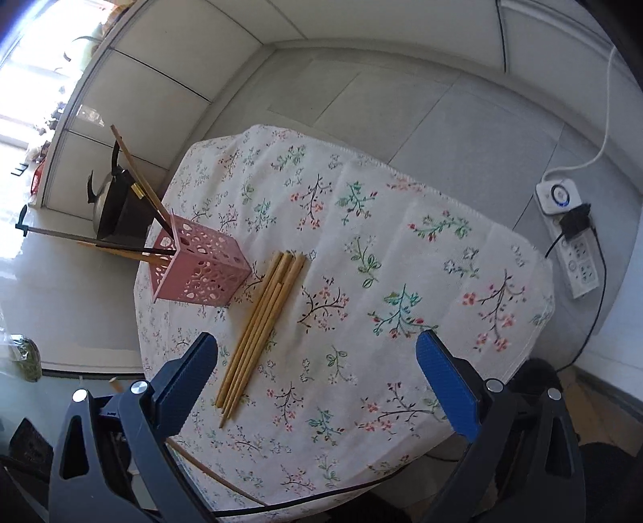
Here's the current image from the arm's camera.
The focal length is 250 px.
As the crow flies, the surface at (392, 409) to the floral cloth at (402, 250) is 5 inches.
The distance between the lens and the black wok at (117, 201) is 28 inches.
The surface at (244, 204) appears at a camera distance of 13 inches.
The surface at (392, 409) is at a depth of 7 inches.
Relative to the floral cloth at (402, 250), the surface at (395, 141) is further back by 12 inches.
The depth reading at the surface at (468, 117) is 16 inches.
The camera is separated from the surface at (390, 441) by 7 inches.
